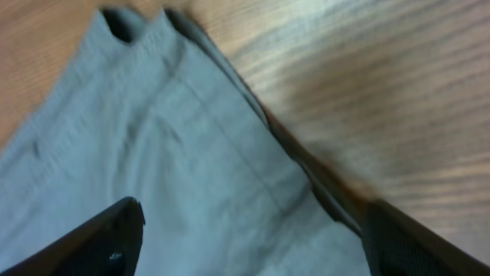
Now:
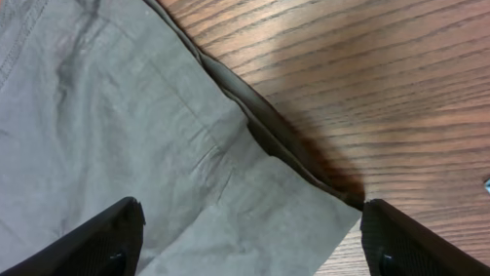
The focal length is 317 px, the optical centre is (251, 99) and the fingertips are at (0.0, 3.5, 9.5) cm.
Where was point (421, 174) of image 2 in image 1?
[444, 225]
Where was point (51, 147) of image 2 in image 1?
[106, 199]
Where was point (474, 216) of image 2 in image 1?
out of view
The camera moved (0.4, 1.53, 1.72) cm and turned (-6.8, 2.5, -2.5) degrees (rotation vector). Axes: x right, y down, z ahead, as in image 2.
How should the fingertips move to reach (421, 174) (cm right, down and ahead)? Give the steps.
In image 1: (444, 225)
Lens distortion: small, but the point shifts too little to triangulate reliably
Depth ≈ 21.1 cm
Right of the camera = (x − centre x) × depth ÷ focal length = (421 − 251) × 21.1 ÷ 317 = 11.3 cm
Down from the camera = (y − centre y) × depth ÷ focal length = (174 − 99) × 21.1 ÷ 317 = 5.0 cm
From the fingertips = (right, down, depth) − fingertips = (11.3, 5.0, 21.1) − (0.0, 3.5, 9.5) = (11.3, 1.5, 11.6) cm
Between the fingers? no
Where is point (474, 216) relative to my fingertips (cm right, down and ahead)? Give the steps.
In image 1: out of view, so can't triangulate
Depth ≈ 21.1 cm
Right of the camera ≈ 15.1 cm
Down from the camera ≈ 7.9 cm
From the fingertips = (right, down, depth) − fingertips = (15.1, 7.9, 21.1) − (0.0, 3.5, 9.5) = (15.1, 4.4, 11.6) cm
Between the fingers? no
